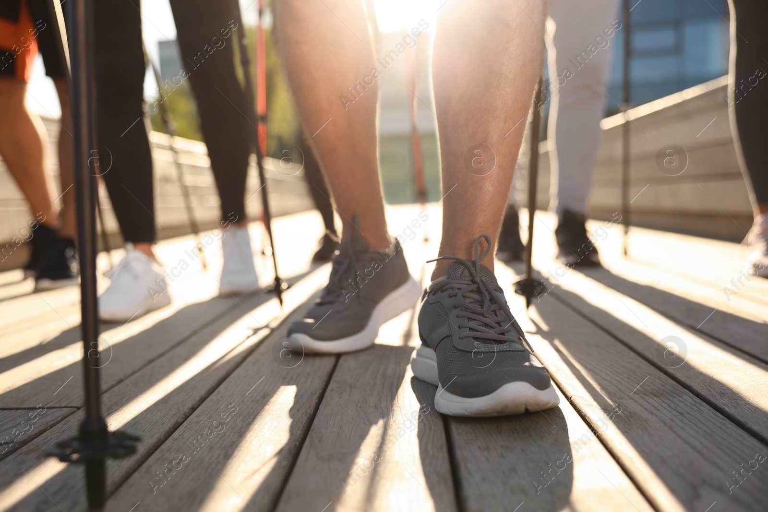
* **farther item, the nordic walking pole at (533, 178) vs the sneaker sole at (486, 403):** The nordic walking pole.
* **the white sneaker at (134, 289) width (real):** 4 inches.
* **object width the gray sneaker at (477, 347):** 5 inches.
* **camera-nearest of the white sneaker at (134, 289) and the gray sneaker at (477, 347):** The gray sneaker.
